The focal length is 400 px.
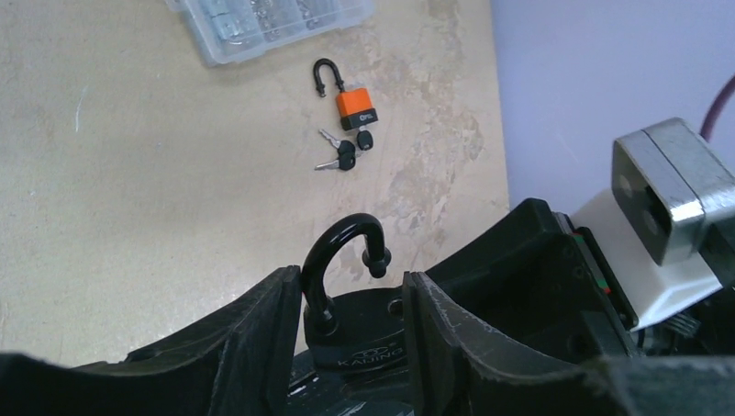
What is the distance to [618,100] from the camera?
62.3 cm

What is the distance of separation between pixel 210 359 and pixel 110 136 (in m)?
0.31

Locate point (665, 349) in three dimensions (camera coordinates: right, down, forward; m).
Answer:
(0.153, 0.073, 0.197)

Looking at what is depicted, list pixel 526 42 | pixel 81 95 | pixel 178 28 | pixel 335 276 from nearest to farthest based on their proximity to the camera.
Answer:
pixel 81 95, pixel 178 28, pixel 335 276, pixel 526 42

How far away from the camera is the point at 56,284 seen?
28.9 cm

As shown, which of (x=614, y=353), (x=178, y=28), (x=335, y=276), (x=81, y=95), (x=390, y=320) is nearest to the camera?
(x=614, y=353)

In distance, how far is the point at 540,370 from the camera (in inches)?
2.38

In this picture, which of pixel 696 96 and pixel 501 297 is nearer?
pixel 501 297

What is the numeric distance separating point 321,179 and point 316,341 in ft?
0.95

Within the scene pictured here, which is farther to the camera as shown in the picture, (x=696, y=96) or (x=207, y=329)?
(x=696, y=96)

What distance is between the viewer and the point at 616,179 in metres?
0.16

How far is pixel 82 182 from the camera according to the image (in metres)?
0.30

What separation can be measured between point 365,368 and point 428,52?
19.88 inches

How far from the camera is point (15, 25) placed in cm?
27.4

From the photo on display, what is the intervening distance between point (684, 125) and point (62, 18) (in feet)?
1.26

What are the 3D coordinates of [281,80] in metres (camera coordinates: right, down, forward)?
(-0.090, -0.133, 0.414)

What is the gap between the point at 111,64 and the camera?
311mm

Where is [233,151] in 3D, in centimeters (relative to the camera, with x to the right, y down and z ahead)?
(-12.8, -5.3, 37.9)

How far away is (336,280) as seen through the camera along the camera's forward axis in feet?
1.53

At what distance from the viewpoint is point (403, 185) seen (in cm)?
54.2

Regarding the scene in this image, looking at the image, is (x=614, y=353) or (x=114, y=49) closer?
(x=614, y=353)

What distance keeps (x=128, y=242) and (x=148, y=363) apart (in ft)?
0.99

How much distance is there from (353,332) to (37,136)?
27.3 centimetres
